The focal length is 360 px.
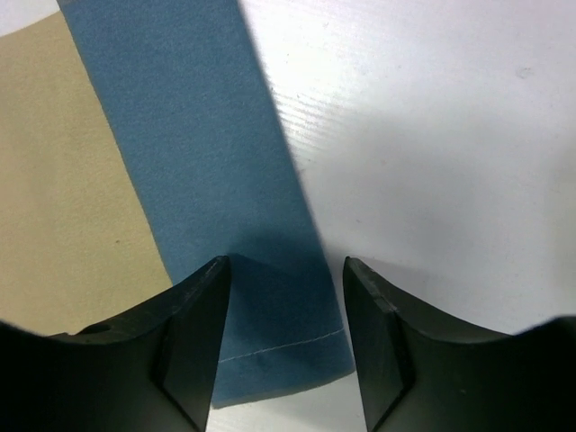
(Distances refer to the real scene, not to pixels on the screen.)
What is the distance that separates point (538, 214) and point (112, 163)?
0.175 metres

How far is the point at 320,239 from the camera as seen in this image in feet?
0.488

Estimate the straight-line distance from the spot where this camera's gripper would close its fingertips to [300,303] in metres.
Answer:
0.019

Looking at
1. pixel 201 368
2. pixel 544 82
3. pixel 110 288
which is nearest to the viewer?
pixel 201 368

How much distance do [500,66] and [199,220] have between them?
13.2 centimetres

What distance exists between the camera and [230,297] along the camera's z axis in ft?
0.507

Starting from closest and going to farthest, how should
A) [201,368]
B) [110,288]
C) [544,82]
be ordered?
[201,368] < [544,82] < [110,288]

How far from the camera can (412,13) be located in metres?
0.132

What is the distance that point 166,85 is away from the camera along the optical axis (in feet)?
0.469

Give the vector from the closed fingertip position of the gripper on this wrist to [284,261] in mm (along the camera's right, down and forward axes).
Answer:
(0, -1, 1)

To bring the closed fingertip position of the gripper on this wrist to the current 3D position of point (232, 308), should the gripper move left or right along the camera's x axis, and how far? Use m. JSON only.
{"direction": "left", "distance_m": 0.023}

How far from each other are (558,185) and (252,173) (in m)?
0.120

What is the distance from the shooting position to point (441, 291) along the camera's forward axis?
0.483ft

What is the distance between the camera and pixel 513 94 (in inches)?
5.22

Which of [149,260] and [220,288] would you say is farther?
[149,260]

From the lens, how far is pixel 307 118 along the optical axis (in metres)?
0.142

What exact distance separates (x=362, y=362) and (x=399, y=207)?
0.063m

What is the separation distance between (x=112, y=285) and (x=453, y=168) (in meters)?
0.154

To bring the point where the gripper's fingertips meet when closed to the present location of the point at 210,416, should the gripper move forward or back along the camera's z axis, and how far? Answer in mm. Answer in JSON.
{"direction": "forward", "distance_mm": 19}

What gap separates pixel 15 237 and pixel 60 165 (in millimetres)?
42

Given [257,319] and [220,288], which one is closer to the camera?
[220,288]

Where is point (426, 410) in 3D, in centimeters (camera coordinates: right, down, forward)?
(2.6, 3.6, 6.4)

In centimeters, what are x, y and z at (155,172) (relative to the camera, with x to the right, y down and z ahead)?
(-5.5, -1.8, 14.9)

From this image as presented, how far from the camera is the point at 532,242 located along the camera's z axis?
0.460 ft

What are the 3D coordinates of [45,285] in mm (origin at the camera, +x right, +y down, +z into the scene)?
(-111, 33, 163)

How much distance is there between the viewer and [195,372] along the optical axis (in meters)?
0.099

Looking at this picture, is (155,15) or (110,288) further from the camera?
(110,288)
